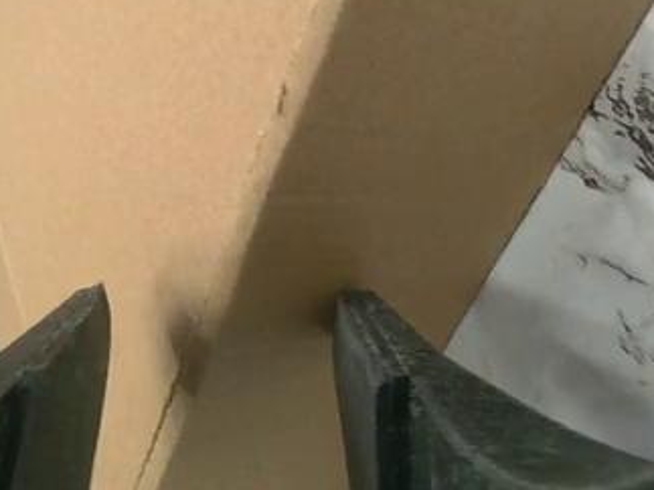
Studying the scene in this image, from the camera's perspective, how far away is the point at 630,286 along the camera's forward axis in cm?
14.3

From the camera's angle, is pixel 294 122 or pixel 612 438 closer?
pixel 294 122

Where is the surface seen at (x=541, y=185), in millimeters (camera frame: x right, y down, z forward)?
(41, -12, 157)

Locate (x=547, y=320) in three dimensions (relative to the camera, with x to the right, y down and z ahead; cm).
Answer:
(4.2, 1.4, 15.8)

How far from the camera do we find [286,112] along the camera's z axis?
118 millimetres

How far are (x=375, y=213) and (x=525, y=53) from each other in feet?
0.12

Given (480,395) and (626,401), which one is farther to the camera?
(626,401)

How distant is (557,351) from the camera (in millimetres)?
155

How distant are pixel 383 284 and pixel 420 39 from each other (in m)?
0.05

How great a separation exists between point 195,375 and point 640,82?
94mm

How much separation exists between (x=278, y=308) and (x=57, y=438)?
0.05 meters

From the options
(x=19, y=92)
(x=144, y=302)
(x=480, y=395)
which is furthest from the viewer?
(x=19, y=92)

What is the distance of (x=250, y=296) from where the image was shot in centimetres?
13.8

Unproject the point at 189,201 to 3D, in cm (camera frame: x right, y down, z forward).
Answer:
(-2.6, -0.8, 14.6)

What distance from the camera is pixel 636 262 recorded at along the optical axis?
0.465ft

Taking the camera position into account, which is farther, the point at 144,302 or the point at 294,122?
the point at 144,302

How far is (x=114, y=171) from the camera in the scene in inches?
7.02

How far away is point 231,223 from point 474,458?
69mm

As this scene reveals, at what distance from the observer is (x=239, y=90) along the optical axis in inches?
5.13

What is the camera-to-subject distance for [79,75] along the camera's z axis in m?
0.20

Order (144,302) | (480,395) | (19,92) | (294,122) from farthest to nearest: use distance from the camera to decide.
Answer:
(19,92), (144,302), (294,122), (480,395)

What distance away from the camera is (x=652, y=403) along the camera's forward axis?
14.0 centimetres

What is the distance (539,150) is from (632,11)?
2.8cm
